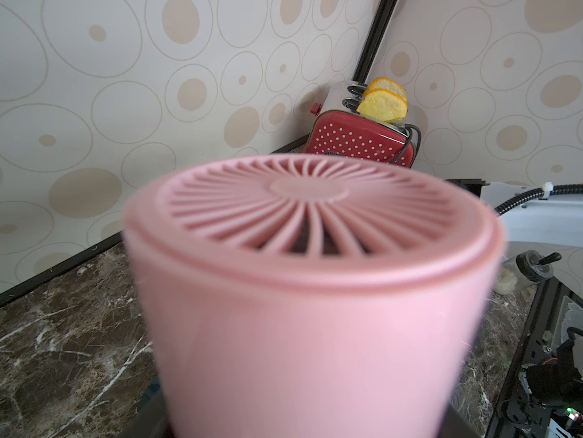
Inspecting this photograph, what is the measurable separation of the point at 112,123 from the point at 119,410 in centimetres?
41.3

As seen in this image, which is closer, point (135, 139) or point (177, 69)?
point (177, 69)

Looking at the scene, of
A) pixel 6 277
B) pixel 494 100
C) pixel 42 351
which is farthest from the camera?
pixel 494 100

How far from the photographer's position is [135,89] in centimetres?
38.6

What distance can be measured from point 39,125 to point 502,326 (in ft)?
3.038

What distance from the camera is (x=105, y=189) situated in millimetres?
460

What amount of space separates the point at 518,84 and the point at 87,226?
94.5 cm

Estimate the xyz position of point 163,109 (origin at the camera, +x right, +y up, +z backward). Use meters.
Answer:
(-0.226, 0.181, -0.439)

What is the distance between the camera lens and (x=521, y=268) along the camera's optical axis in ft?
1.729

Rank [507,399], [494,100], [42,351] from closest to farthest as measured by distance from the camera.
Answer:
[42,351] → [507,399] → [494,100]

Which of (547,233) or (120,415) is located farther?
(120,415)

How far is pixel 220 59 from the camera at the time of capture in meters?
0.449

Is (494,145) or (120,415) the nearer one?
(120,415)

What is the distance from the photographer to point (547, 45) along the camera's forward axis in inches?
18.71

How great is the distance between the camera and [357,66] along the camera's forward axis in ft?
2.477

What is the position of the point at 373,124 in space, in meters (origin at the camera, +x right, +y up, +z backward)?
(0.181, 0.194, -0.533)

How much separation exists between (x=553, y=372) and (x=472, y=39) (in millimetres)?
659

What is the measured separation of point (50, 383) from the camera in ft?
1.242

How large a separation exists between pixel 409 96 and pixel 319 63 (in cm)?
28.7

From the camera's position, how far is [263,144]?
69.8 cm

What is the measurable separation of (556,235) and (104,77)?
610mm

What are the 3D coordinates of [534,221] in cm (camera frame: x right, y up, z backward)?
(28.7, -0.2, -28.2)

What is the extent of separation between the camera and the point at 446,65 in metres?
0.610
